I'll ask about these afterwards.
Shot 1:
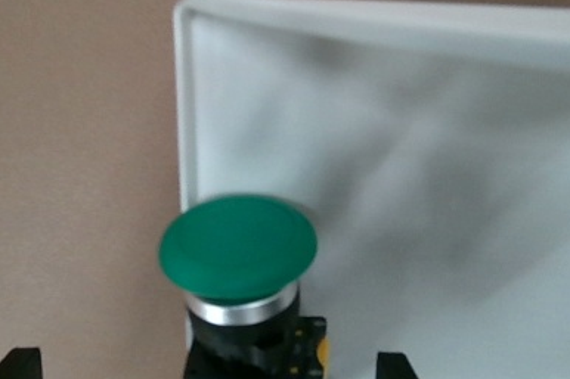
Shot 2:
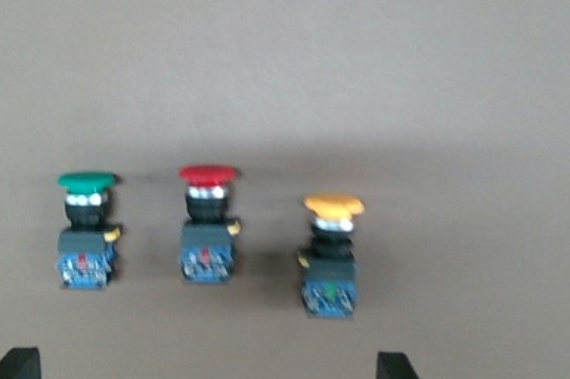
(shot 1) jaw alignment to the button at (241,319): Right: 8 millimetres, up: 25 millimetres
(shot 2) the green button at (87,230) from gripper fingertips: 252 millimetres
